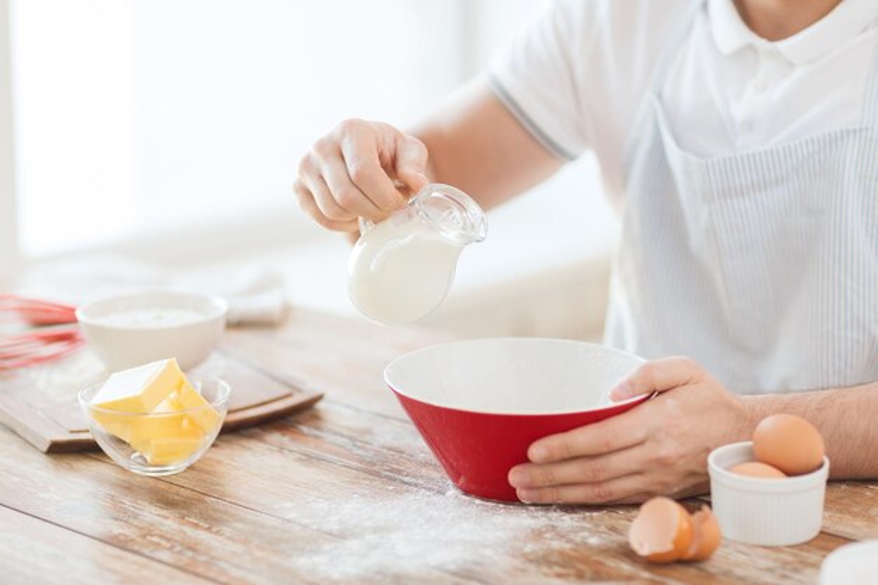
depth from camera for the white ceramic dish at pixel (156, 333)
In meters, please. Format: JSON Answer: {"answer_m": 1.881}
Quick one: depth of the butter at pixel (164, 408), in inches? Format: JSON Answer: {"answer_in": 65.7}
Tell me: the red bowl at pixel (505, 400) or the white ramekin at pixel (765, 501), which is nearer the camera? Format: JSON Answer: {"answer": "white ramekin"}
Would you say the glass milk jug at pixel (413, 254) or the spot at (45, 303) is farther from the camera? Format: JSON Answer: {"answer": "spot at (45, 303)"}
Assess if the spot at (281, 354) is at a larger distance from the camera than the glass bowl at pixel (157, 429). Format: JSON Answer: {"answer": true}
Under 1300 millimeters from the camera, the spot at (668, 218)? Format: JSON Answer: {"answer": false}
